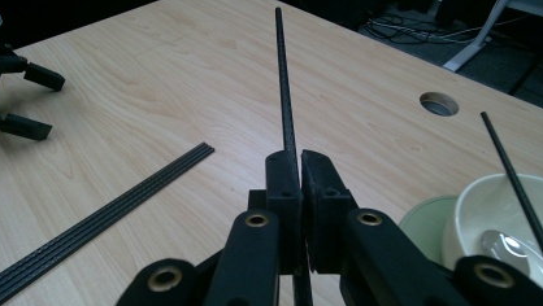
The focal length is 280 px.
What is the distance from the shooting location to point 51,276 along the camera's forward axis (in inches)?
9.15

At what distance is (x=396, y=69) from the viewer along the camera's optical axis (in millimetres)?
425

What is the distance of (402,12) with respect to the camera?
1.900m

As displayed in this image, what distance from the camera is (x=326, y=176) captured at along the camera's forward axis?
86 mm

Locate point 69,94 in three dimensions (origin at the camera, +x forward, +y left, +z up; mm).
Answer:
(382, 275, 81)

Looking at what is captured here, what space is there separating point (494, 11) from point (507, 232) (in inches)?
68.78

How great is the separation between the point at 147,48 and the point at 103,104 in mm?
138

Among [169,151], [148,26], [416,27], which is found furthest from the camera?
[416,27]

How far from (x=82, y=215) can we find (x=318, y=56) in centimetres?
37.6

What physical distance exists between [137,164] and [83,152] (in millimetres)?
67

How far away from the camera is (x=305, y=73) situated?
0.416 metres

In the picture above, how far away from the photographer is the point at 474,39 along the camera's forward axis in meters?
1.670

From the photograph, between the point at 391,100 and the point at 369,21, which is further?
the point at 369,21

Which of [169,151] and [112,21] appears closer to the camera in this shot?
[169,151]

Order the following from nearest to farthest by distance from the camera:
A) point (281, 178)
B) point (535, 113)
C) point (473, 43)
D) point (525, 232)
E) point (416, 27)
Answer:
point (281, 178) < point (525, 232) < point (535, 113) < point (473, 43) < point (416, 27)

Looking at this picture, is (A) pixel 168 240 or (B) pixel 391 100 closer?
(A) pixel 168 240

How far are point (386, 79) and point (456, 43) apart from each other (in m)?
1.665

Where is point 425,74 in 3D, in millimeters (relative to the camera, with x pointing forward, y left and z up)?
(418, -229, 117)

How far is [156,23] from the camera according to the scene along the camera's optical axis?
50.7cm

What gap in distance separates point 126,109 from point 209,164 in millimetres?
148

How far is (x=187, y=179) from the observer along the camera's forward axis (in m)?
0.295

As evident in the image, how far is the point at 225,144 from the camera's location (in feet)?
1.071

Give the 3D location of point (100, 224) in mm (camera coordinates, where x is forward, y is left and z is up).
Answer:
(259, 158, -67)
